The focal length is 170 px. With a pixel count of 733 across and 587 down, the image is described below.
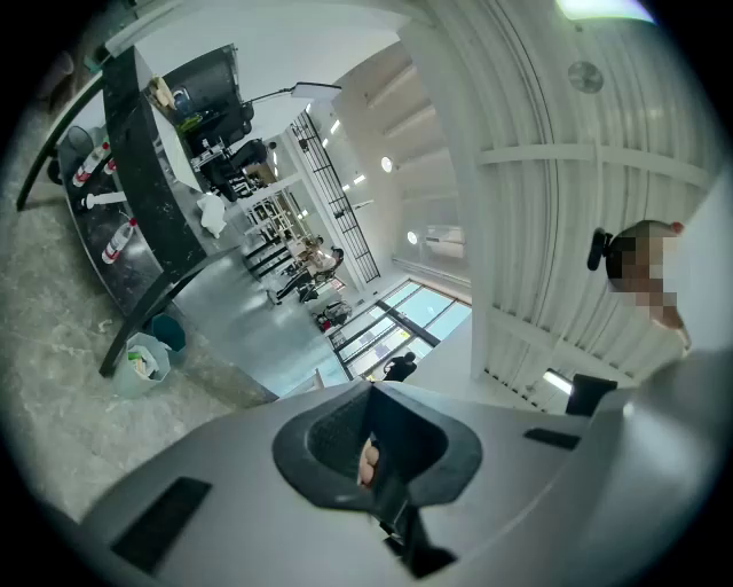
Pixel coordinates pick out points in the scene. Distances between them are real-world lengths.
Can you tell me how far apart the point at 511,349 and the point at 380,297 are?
5220 mm

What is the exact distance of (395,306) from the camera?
6.555m

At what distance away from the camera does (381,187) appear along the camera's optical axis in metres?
5.945

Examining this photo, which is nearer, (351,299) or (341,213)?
(341,213)

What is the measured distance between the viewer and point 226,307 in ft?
4.885

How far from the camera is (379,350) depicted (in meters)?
5.508

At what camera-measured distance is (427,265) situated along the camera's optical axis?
6.596 m

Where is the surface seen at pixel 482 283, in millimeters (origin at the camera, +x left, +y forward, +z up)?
(-1412, 1961, 138)

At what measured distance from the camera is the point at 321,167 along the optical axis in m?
5.156

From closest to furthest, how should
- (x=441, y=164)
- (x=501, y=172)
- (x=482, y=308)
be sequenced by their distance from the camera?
1. (x=501, y=172)
2. (x=482, y=308)
3. (x=441, y=164)

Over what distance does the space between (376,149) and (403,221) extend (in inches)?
120.00

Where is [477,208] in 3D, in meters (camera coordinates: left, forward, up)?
(-1.048, 1.448, 0.858)

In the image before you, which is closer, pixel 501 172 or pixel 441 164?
pixel 501 172

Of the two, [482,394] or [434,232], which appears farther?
[434,232]

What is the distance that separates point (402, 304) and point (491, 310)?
14.221 ft

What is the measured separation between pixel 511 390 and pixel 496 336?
1563 mm

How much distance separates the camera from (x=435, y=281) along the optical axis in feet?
20.688

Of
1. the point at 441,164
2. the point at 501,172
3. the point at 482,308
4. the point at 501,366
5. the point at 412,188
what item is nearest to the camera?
the point at 501,172

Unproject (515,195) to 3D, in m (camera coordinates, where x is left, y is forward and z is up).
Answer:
(-1.376, 1.217, 0.944)

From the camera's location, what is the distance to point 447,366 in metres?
3.795

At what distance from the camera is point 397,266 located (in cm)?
783.2

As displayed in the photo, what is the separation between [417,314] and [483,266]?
4.257 metres

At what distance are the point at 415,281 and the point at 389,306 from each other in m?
1.626
